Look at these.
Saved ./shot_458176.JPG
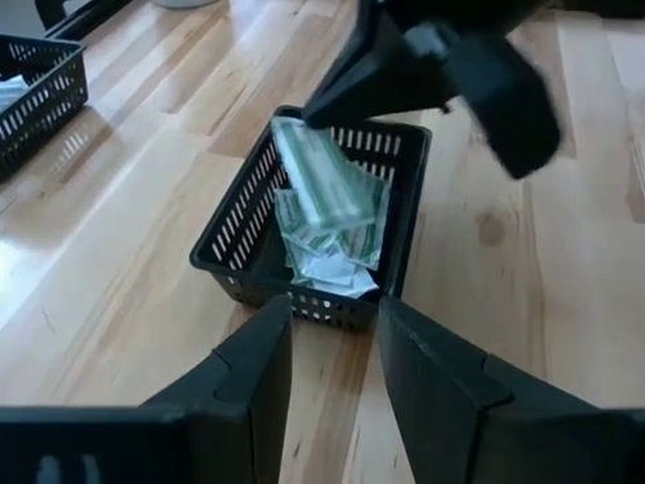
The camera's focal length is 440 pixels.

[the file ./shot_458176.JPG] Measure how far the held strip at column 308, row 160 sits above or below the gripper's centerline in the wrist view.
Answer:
up 0.016 meters
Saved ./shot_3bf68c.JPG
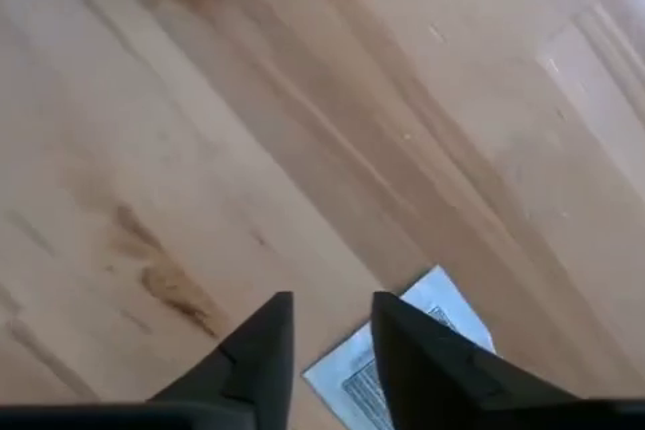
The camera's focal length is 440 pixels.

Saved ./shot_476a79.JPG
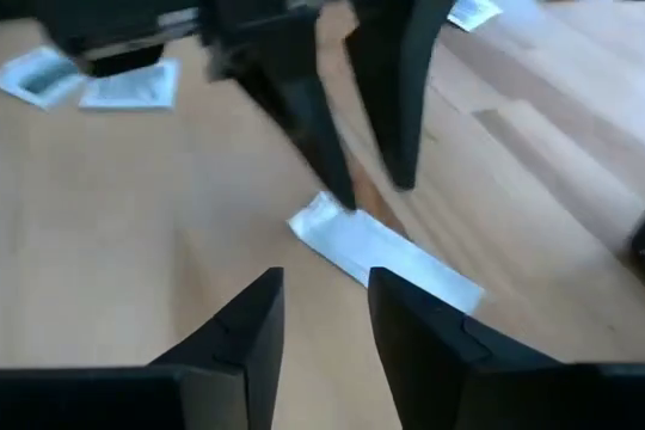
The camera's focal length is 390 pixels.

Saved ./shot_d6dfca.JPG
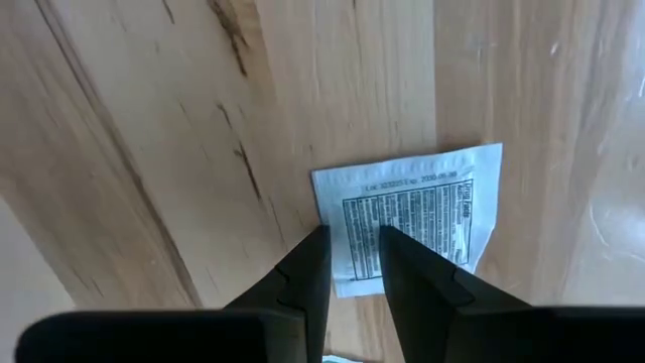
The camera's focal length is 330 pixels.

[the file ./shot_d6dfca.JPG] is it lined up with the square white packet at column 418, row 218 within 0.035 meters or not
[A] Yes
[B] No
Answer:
A
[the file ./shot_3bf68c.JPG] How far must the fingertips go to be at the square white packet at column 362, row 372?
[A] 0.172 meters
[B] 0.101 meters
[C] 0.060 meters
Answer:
C
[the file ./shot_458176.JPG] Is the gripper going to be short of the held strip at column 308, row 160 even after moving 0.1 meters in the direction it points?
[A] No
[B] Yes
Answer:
B
